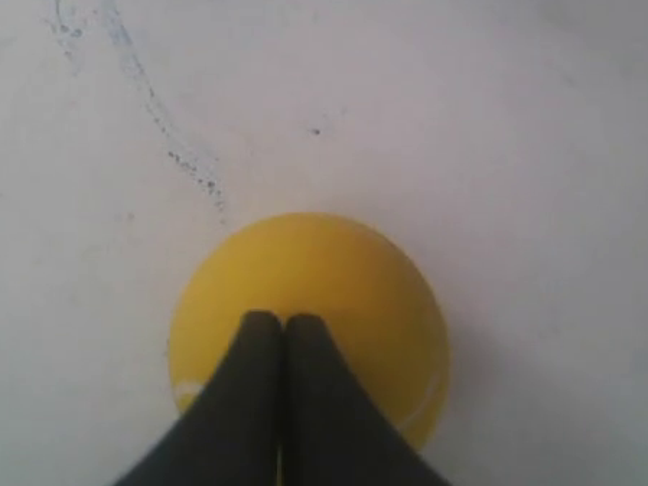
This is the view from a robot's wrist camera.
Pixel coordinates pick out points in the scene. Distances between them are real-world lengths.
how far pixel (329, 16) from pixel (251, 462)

12.7 cm

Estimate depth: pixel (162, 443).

8.0 cm

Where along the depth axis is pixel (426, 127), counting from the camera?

17.9 cm

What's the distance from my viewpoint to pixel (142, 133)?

17.5 cm

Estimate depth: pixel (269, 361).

10.0 cm

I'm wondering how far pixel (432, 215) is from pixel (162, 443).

11.5 cm

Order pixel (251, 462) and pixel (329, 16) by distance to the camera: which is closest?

pixel (251, 462)

